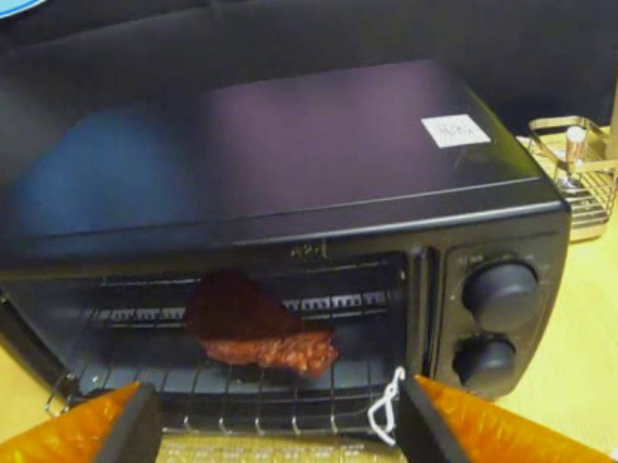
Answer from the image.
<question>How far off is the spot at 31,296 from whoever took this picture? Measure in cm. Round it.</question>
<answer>28 cm</answer>
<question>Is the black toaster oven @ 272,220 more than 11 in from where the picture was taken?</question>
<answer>no</answer>
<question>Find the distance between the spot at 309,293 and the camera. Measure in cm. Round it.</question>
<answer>35 cm</answer>
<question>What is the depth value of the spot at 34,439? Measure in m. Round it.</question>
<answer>0.10 m</answer>
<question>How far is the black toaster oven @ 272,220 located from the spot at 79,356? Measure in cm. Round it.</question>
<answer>22 cm</answer>
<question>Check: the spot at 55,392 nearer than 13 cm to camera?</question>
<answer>no</answer>
